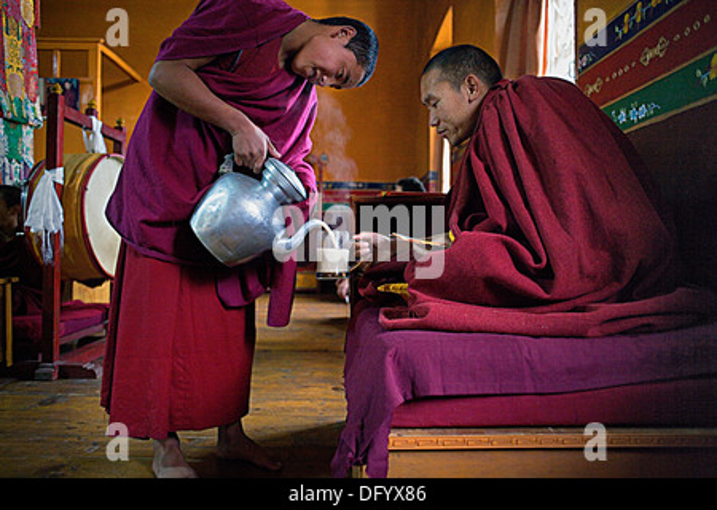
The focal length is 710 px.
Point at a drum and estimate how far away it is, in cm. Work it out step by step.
Pixel: (85, 215)
Edge pixels: (85, 153), (85, 281)
Span in pixels = 281 - 153 = 128 px
Real span ≈ 65.7 cm
Depth = focal length × real span / span in pixels = 710 × 65.7 / 128 = 364.4 cm
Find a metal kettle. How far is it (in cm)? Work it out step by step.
Pixel: (249, 214)
Edge pixels: (199, 239), (301, 184)
Span in pixels = √((301 - 199)² + (239 - 184)²) = 116 px
Real span ≈ 31.4 cm
Depth = focal length × real span / span in pixels = 710 × 31.4 / 116 = 192.2 cm
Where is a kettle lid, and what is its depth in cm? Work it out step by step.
Pixel: (286, 179)
Edge pixels: (266, 160), (305, 200)
Span in pixels = √((305 - 266)² + (200 - 160)²) = 56 px
Real span ≈ 15.2 cm
Depth = focal length × real span / span in pixels = 710 × 15.2 / 56 = 192.7 cm
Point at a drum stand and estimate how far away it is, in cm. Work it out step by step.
Pixel: (51, 270)
Edge pixels: (54, 378), (61, 88)
Span in pixels = √((61 - 54)² + (378 - 88)²) = 290 px
Real span ≈ 134.9 cm
Depth = focal length × real span / span in pixels = 710 × 134.9 / 290 = 330.3 cm
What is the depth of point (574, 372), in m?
1.663
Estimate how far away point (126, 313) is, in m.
2.042
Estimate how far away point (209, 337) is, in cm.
210.6
